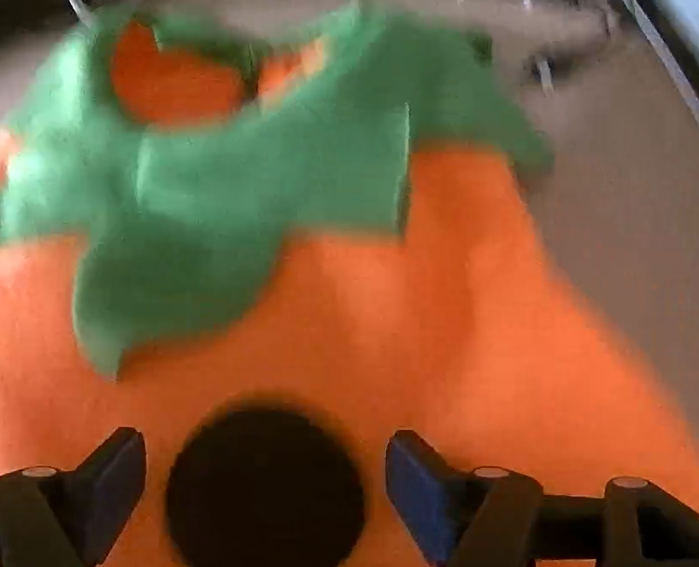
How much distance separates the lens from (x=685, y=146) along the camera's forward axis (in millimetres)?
261

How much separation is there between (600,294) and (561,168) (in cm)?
6.8

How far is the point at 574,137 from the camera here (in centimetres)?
27.0

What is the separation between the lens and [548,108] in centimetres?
28.5

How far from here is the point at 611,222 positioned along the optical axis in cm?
23.6

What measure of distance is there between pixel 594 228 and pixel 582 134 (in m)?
0.060

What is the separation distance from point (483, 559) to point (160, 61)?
267 mm

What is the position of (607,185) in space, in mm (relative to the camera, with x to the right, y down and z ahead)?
(108, -40, 249)

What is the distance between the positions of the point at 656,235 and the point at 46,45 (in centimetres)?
40.0

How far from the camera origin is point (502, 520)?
3.13 inches

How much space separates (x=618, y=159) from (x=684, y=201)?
36 millimetres

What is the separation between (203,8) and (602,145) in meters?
0.270

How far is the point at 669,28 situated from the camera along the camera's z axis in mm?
274

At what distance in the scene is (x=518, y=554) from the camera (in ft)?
0.232

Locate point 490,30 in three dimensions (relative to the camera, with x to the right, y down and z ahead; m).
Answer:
(0.083, -0.143, 0.339)

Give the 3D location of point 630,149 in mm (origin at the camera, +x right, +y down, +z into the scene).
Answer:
(126, -59, 262)

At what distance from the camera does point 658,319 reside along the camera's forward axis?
0.205m

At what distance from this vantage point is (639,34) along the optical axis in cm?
32.1
